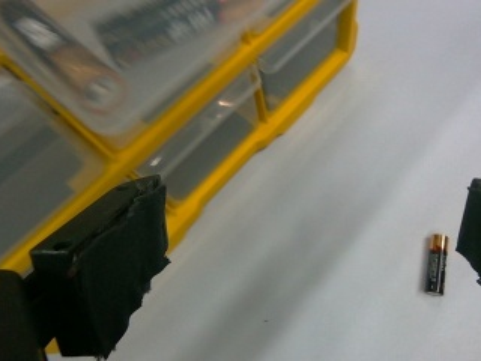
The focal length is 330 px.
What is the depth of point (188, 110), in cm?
21.7
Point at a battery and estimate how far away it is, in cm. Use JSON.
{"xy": [438, 247], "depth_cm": 26.7}
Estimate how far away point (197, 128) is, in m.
0.229
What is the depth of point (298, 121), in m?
0.344
